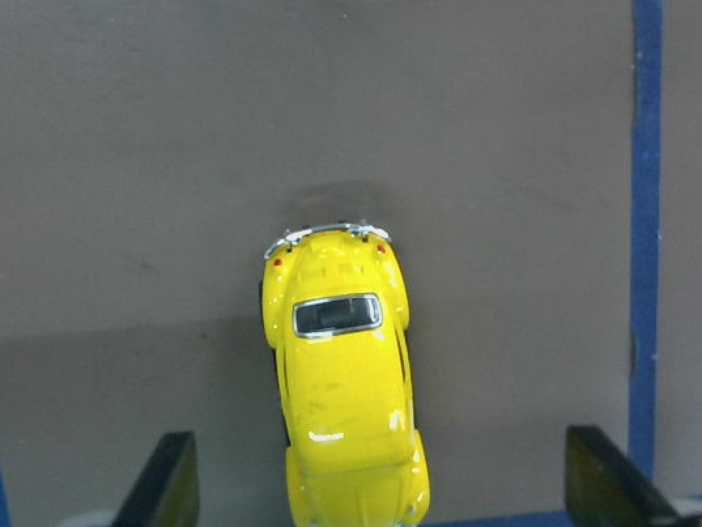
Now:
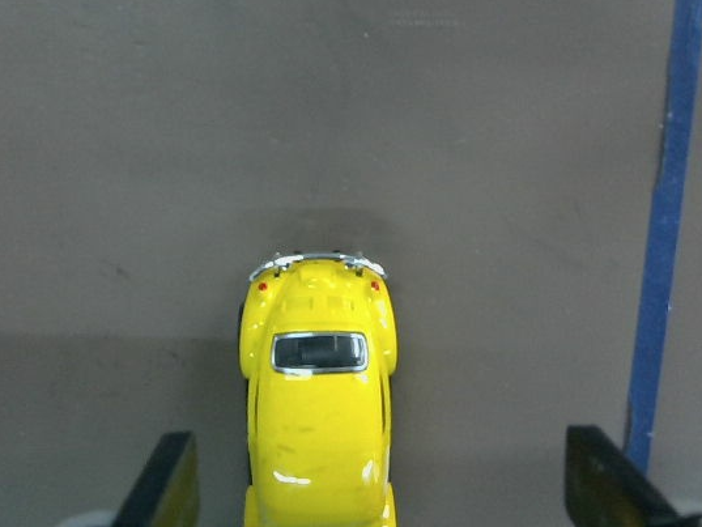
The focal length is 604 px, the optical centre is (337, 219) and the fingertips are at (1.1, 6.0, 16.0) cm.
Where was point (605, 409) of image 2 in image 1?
[610, 340]
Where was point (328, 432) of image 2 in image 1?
[354, 385]
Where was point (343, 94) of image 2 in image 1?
[330, 75]
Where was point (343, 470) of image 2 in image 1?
[371, 418]
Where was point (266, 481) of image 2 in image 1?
[302, 438]
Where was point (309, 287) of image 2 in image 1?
[320, 257]
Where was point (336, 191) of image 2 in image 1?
[335, 166]
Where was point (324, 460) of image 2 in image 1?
[353, 411]
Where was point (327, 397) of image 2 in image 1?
[349, 355]
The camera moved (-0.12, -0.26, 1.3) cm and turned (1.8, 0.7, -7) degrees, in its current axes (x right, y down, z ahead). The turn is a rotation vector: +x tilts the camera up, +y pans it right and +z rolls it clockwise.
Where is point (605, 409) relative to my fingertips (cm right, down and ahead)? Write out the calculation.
Same point in image 1: (610, 340)
Lens distortion: small
With the camera's turn undone = (610, 340) rotated by (-1.8, -0.7, 7) degrees = (585, 391)
Disparity in x = 585 - 605 = -20 px
Pixels from centre = 585 - 337 = 248 px
Depth = (focal length * move right - pixels from centre * move ahead) / disparity = (604 * (-0.12) - 248 * 1.3) / (-20) = (-72.48 - 322.4) / (-20) = -394.88 / (-20) = 19.7 cm
Right of the camera = (x - centre x) * depth / focal length = (605 - 337) * 19.7 / 604 = 8.7 cm
Down from the camera = (y - centre y) * depth / focal length = (409 - 219) * 19.7 / 604 = 6.2 cm
From the fingertips = (right, down, depth) - fingertips = (8.7, 6.2, 19.7) - (1.1, 6.0, 16.0) = (7.6, 0.2, 3.7) cm
Would the fingertips close on that exact spot? no
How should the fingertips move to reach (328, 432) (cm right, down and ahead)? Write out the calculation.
Same point in image 1: (354, 385)
Lens distortion: small
With the camera's turn undone = (354, 385) rotated by (-1.8, -0.7, 7) degrees = (325, 406)
Disparity in y = 406 - 432 = -26 px
Pixels from centre = 406 - 219 = 187 px
Depth = (focal length * move down - pixels from centre * move ahead) / disparity = (604 * (-0.26) - 187 * 1.3) / (-26) = (-157.04 - 243.1) / (-26) = -400.14 / (-26) = 15.4 cm
Right of the camera = (x - centre x) * depth / focal length = (328 - 337) * 15.4 / 604 = -0.2 cm
Down from the camera = (y - centre y) * depth / focal length = (432 - 219) * 15.4 / 604 = 5.4 cm
From the fingertips = (right, down, depth) - fingertips = (-0.2, 5.4, 15.4) - (1.1, 6.0, 16.0) = (-1.3, -0.6, -0.6) cm
Would the fingertips close on that exact spot? yes
